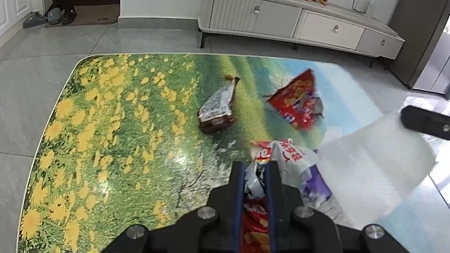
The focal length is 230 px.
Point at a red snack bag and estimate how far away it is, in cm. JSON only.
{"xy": [294, 100], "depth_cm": 32.5}
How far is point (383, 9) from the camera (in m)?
1.885
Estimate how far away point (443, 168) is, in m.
1.076
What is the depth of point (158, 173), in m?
0.223
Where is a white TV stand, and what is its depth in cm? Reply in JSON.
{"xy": [244, 11], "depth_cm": 132.6}
